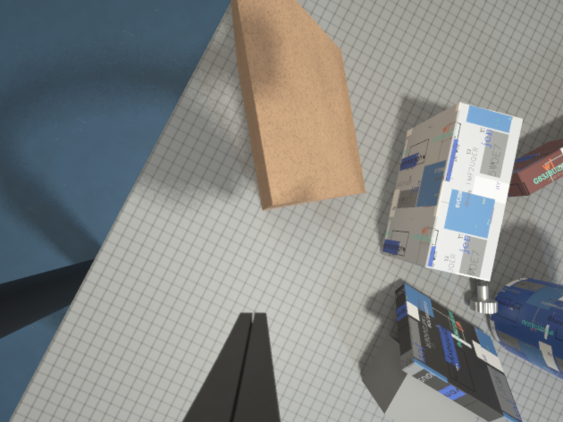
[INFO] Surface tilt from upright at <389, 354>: 0 degrees
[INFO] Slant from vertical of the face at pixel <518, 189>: 0 degrees
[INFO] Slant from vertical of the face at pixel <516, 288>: 0 degrees
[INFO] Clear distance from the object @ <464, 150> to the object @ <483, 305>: 1.4 in
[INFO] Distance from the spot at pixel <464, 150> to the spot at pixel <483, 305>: 5.3 in
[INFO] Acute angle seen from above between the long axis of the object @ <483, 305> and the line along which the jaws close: 87 degrees
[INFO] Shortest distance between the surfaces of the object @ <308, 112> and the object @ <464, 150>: 0.9 in
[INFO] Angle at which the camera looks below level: 84 degrees
